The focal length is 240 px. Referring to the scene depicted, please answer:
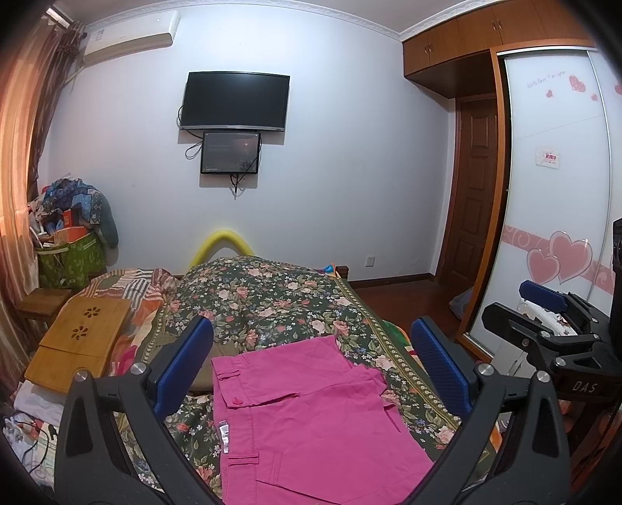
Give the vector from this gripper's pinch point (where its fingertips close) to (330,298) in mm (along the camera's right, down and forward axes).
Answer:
(62, 130, 675)

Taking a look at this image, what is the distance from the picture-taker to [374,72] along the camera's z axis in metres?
1.600

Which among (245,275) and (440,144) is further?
(440,144)

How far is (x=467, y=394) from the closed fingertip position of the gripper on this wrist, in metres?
0.091

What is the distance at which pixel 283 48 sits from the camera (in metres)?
1.328

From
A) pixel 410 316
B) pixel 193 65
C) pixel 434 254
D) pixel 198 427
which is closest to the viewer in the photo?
pixel 198 427

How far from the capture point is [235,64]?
4.194 feet

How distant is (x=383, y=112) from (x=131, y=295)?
86.61 inches

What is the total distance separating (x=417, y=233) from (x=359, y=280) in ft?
2.595

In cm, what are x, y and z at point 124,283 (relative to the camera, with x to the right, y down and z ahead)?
(-88.9, 15.7, 87.2)

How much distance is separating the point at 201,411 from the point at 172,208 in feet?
4.923

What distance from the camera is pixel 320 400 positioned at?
373 mm

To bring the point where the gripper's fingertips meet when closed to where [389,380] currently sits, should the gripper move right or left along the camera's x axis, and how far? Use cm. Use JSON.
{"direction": "right", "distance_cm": 18.3}

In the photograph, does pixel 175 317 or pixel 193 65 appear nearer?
pixel 175 317

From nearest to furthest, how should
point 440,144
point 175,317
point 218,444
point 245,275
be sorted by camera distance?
point 218,444 < point 175,317 < point 245,275 < point 440,144

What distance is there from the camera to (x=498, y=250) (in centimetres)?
112.7

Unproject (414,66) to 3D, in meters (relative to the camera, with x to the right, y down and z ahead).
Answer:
(0.915, -1.653, 1.517)

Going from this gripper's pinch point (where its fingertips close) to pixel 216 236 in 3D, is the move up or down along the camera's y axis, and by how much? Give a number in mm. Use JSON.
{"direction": "up", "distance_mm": 136}

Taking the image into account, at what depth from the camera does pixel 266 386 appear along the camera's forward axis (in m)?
0.408

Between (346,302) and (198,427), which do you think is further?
(346,302)

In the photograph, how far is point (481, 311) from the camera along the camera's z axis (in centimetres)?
124.0

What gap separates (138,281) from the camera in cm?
91.6

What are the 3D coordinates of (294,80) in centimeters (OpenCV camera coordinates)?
(-13.5, -127.5, 145.6)

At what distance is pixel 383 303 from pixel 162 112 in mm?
2333

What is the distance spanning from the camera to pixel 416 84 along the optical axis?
5.730 ft

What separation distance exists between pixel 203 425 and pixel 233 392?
94 mm

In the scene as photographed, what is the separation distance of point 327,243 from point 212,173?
3.484 ft
